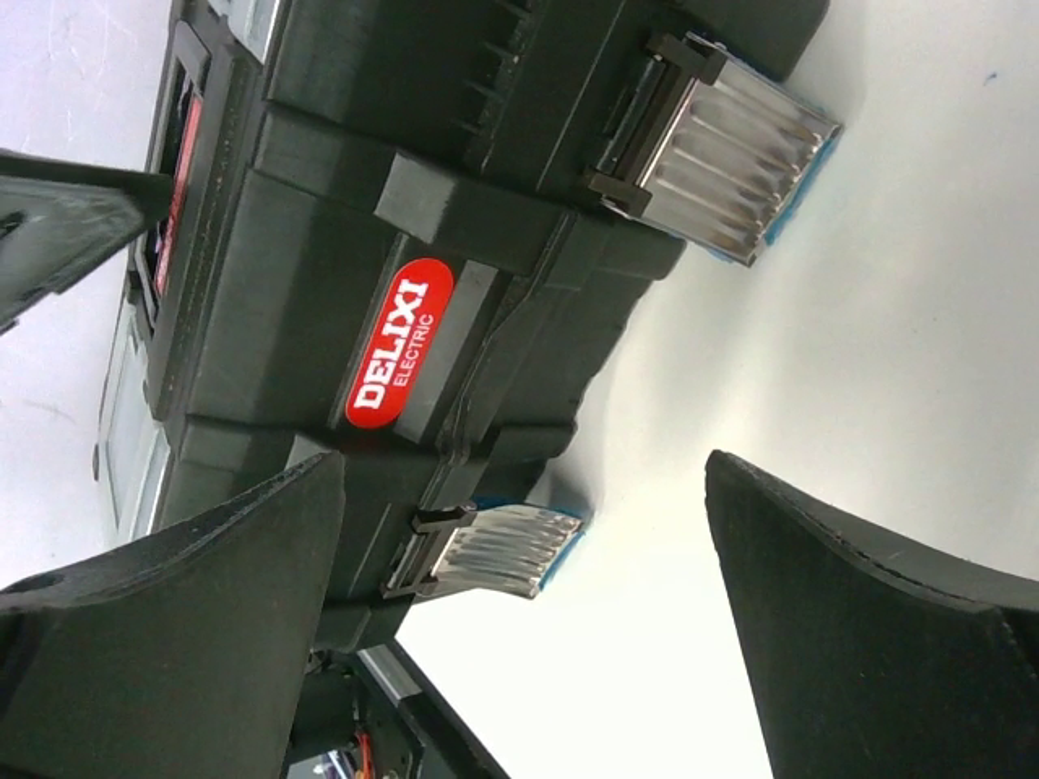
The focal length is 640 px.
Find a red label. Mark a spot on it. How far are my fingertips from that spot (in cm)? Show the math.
Where the fingertips would meet: pixel (519, 458), depth ≈ 14.9 cm
Red label: pixel (419, 291), depth ≈ 24.4 cm
Forward = object depth - fingertip depth = 24.4 - 14.9 = 9.5 cm
Right of the fingertips ≈ -3.9 cm
Down from the fingertips ≈ -5.3 cm
Total distance = √(forward² + right² + down²) = √(9.5² + (-3.9)² + (-5.3)²) = 11.6 cm
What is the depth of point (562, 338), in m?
0.31
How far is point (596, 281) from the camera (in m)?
0.30
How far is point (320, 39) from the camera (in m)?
0.19
